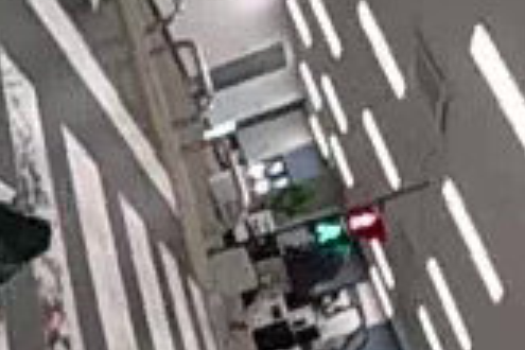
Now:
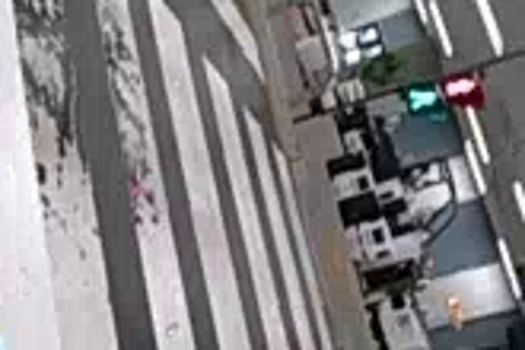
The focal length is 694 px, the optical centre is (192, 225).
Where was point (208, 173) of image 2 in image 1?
[124, 311]
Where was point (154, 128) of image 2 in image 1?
[70, 271]
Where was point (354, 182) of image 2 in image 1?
[268, 312]
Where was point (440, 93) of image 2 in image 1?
[345, 227]
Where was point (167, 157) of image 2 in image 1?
[83, 299]
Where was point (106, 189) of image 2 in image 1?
[21, 338]
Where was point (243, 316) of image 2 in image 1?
out of view
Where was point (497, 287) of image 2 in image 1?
out of view
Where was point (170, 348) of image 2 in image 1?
out of view
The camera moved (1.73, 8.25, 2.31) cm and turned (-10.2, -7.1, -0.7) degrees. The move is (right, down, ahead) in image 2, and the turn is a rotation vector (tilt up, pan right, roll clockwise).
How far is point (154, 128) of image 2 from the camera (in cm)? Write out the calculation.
In image 1: (70, 271)
Lens distortion: small
Without the rotation = (70, 271) rotated by (10.2, 7.1, 0.7) degrees = (157, 146)
Disparity in y = 146 − 128 = 18 px
Pixels from centre = 146 − 225 = -79 px
Depth = (focal length × move down − pixels from centre × move ahead) / disparity = (694 × 8.25 − (-79) × 2.31) / 18 = (5725.5 − (-182.49)) / 18 = 5907.99 / 18 = 328.2 cm
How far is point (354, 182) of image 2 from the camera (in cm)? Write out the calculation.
In image 1: (268, 312)
Lens distortion: small
Without the rotation = (268, 312) rotated by (10.2, 7.1, 0.7) degrees = (356, 190)
Disparity in y = 190 − 182 = 8 px, too small to triangulate
Estimated depth ≈ 909.7 cm
